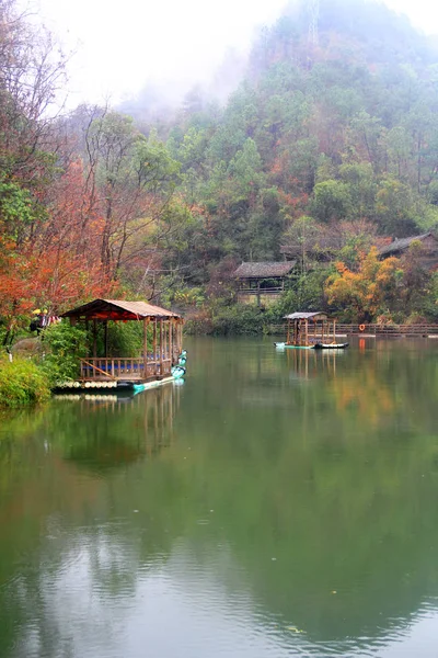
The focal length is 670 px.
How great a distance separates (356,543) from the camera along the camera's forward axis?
709 centimetres

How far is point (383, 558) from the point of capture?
22.0ft

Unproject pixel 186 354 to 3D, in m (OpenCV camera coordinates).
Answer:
(-1.55, 1.24, 32.31)

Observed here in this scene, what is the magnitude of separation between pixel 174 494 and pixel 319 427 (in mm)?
5368

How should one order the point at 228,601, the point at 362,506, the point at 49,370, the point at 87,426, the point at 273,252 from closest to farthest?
the point at 228,601 → the point at 362,506 → the point at 87,426 → the point at 49,370 → the point at 273,252

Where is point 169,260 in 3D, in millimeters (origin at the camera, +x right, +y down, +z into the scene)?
(-4556, -6259, 61531)

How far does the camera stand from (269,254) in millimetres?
61875

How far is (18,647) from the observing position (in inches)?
198

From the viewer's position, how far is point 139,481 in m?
9.46

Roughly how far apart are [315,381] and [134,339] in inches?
236

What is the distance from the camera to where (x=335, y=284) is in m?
50.1

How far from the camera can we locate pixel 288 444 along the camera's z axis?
39.2 feet

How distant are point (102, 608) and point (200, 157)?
77.6 meters

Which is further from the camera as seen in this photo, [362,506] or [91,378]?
[91,378]

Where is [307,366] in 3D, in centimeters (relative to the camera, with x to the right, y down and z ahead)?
(342, 147, 2614)

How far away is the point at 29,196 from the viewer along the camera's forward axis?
15.1 metres

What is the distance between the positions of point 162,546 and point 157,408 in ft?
28.5

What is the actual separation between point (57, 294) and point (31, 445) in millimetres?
8941

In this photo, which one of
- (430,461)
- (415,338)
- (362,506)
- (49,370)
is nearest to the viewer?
(362,506)

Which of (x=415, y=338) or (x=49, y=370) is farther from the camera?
(x=415, y=338)

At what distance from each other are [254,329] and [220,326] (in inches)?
109

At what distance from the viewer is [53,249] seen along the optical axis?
22.8 meters

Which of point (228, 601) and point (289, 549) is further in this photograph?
point (289, 549)
